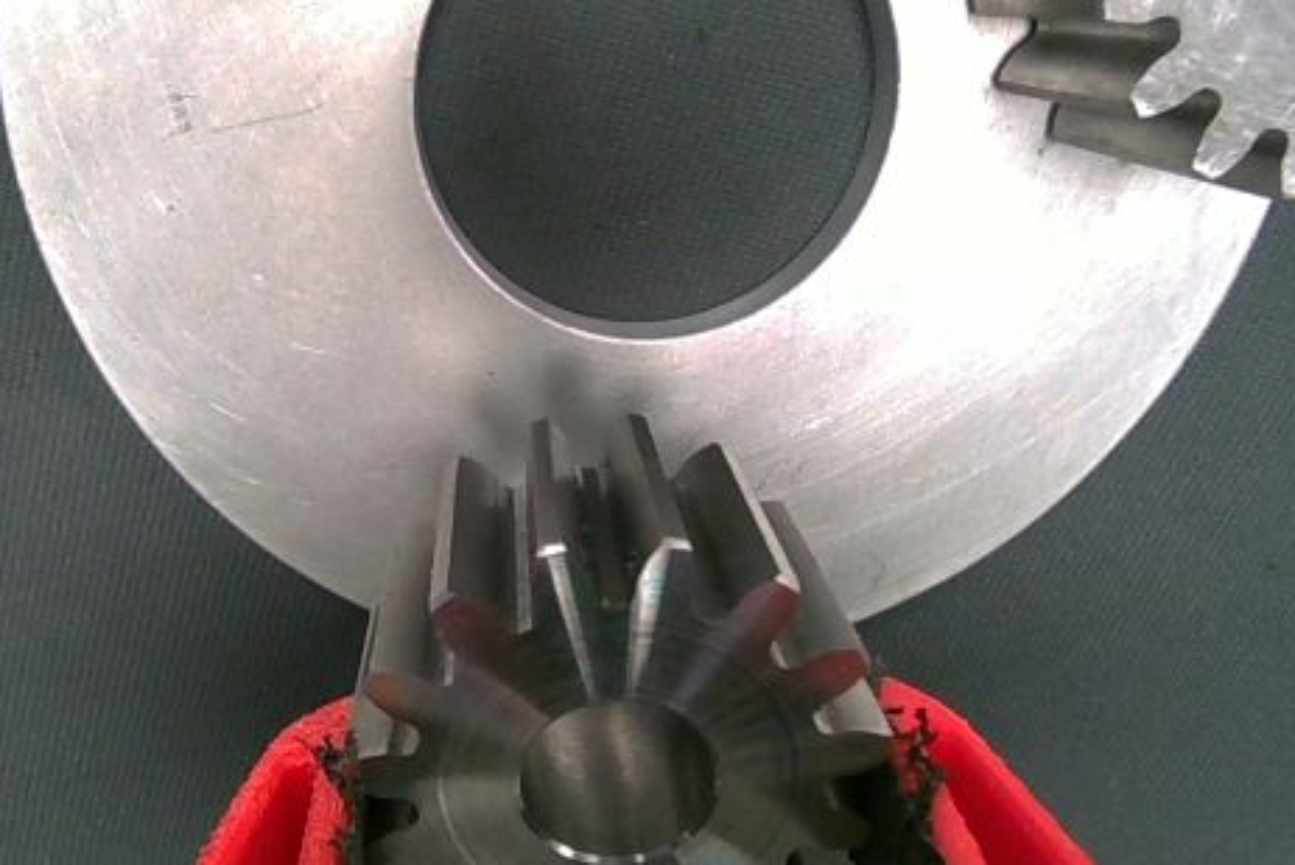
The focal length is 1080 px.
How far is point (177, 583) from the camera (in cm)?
13.9
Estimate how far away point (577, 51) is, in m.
0.12
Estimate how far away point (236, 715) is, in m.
0.15
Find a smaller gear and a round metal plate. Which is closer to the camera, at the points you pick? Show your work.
Smaller gear: pixel (613, 704), depth ≈ 8.2 cm
Round metal plate: pixel (278, 298), depth ≈ 11.8 cm
Depths: 8.2 < 11.8
Answer: smaller gear
